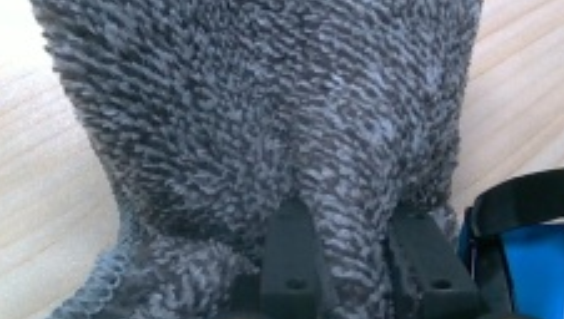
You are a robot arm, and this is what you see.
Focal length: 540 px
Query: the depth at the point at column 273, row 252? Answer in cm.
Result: about 7.6 cm
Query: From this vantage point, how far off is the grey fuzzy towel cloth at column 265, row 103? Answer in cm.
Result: about 8.9 cm
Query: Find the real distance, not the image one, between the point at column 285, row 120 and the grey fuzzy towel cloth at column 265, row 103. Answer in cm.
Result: about 0.4 cm
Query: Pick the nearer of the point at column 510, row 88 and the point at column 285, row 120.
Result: the point at column 285, row 120
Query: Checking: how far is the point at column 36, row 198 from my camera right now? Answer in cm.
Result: about 12.7 cm
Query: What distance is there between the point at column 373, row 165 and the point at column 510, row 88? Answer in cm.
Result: about 10.1 cm
